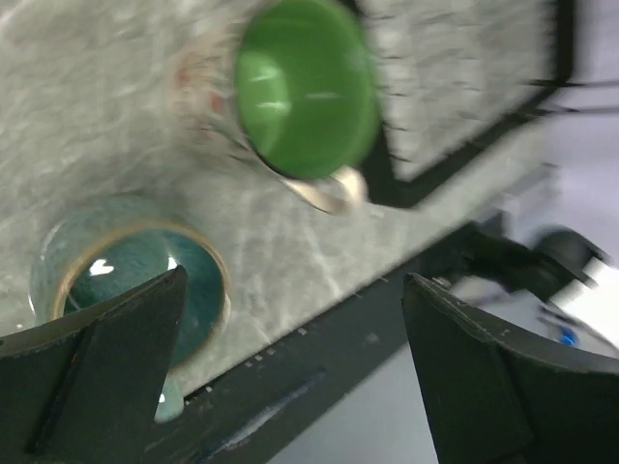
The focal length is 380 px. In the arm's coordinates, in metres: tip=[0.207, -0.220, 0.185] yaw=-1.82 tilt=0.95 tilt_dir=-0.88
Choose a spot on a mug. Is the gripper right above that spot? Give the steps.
Mug: pixel (272, 89)
Where the gripper would land: (204, 246)
Offset right in the image: about 0.079 m
Offset up in the image: about 0.103 m
Image right, in the arm's axes = (cos(yaw), sin(yaw)) = (cos(-1.82), sin(-1.82)) = (-0.247, -0.969)
Image up, in the arm's axes = (-sin(yaw), cos(yaw)) = (0.969, -0.247)
Move = offset right * image right + offset up * image up = 0.079 * (-0.247, -0.969) + 0.103 * (0.969, -0.247) = (0.080, -0.102) m
Target = tip + move = (0.207, -0.220) + (0.080, -0.102) = (0.287, -0.322) m
Length of the move = sqrt(0.080^2 + (-0.102)^2) = 0.130 m
Lined up (within 0.02 m)? 0.130 >= 0.02, so no
